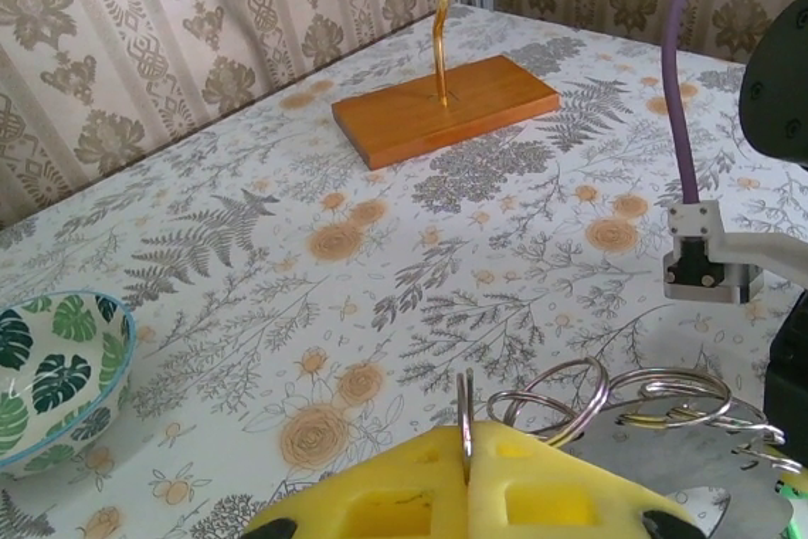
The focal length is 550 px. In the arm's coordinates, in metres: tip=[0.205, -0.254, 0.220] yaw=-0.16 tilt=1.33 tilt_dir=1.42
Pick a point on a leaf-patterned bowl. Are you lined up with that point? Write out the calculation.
Leaf-patterned bowl: at (67, 342)
Where the gripper would land if it went straight down: below the picture
Offset right in the picture ≈ -0.270 m
Offset up in the picture ≈ 0.187 m
Picture right, in the arm's axes = (cos(yaw), sin(yaw)) = (cos(-0.16), sin(-0.16)) = (0.987, -0.159)
Picture up, in the arm's axes = (-sin(yaw), cos(yaw)) = (0.159, 0.987)
Move = offset right × picture right + offset up × picture up = -0.270 × (0.987, -0.159) + 0.187 × (0.159, 0.987) = (-0.237, 0.227) m
New position = tip + move = (0.205, -0.254) + (-0.237, 0.227) = (-0.032, -0.027) m
Distance to move = √((-0.237)² + 0.227²) = 0.328 m
Lined up (within 0.02 m)? 0.328 ≥ 0.02, so no
